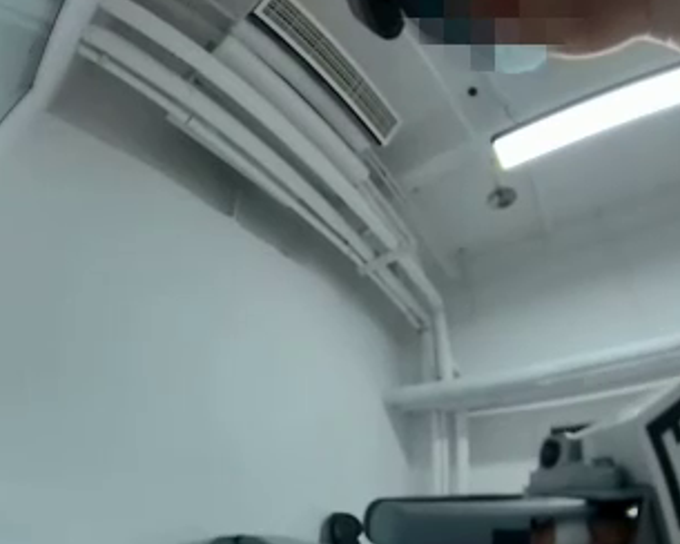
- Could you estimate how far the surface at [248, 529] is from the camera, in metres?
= 1.27
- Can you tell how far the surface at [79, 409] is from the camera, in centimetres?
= 84
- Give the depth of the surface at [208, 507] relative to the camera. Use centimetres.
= 113
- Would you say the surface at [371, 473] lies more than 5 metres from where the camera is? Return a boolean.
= false
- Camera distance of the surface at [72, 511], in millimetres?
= 660
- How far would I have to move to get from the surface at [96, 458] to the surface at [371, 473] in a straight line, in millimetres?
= 2116
